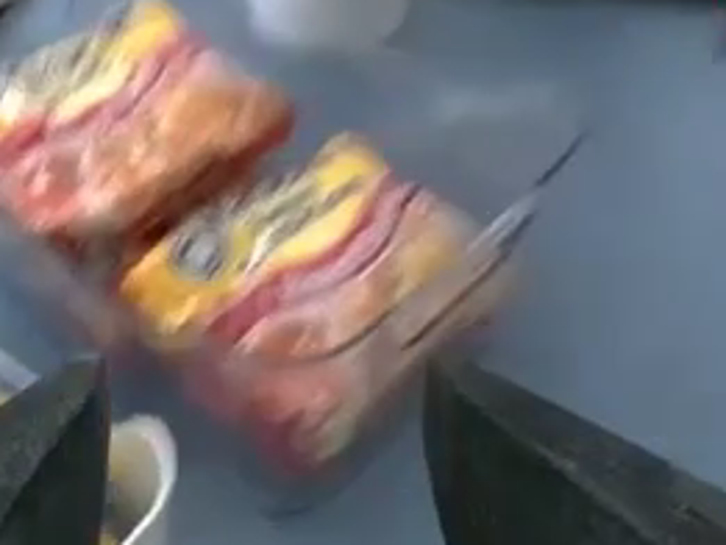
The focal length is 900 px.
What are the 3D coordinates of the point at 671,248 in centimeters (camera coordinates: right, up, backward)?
(13.4, 1.1, -43.3)

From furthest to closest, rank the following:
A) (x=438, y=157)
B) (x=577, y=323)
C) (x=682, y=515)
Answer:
(x=438, y=157), (x=577, y=323), (x=682, y=515)

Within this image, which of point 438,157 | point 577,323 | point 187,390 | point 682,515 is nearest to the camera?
point 682,515

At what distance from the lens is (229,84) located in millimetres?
378

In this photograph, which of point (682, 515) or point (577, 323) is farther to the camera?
point (577, 323)

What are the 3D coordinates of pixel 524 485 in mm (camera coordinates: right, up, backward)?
(14, -19, -85)

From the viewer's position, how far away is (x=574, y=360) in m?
0.386

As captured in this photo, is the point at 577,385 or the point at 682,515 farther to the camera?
the point at 577,385

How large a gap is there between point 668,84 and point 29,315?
35.8cm

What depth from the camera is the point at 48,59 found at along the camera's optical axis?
1.228ft

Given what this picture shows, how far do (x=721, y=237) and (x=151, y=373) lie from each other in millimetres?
263

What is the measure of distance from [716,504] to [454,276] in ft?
0.922

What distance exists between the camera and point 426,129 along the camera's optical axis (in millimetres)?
483

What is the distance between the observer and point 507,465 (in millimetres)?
88

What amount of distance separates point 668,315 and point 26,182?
0.270 m

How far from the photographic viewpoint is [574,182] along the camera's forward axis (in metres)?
0.461

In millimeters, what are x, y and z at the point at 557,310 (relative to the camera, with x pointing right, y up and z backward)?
(80, -15, -404)

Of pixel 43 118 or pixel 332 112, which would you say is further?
pixel 332 112

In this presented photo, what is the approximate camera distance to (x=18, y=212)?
33.3 cm

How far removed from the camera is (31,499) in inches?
2.71

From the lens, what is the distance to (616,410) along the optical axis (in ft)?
1.219

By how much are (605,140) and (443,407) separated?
0.406 m

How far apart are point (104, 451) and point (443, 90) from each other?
43.4 cm
